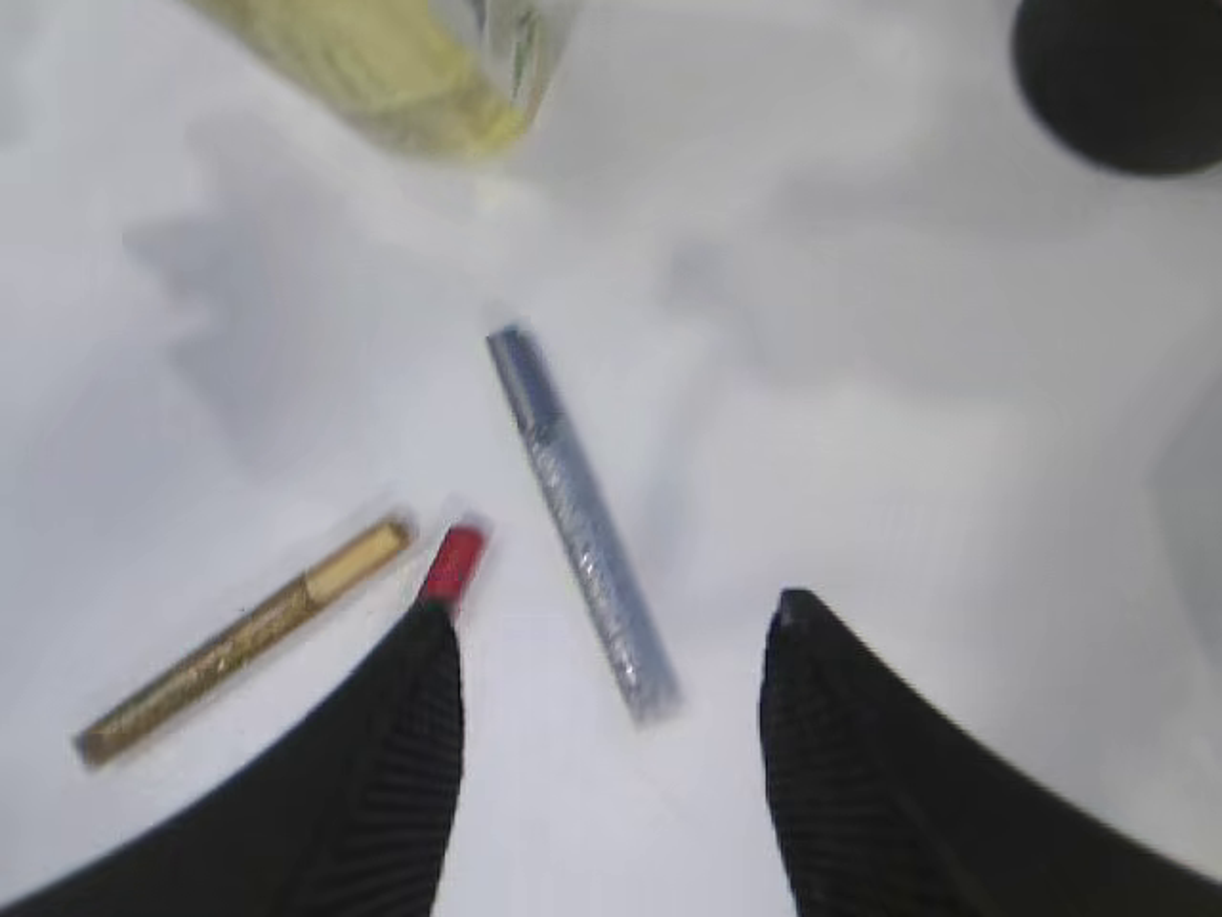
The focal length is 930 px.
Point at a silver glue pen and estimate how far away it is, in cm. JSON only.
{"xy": [577, 518], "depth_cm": 28.5}
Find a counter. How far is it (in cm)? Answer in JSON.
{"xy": [917, 461], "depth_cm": 28.3}
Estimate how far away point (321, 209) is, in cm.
30.9
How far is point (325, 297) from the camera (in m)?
0.307
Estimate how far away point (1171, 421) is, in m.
0.275
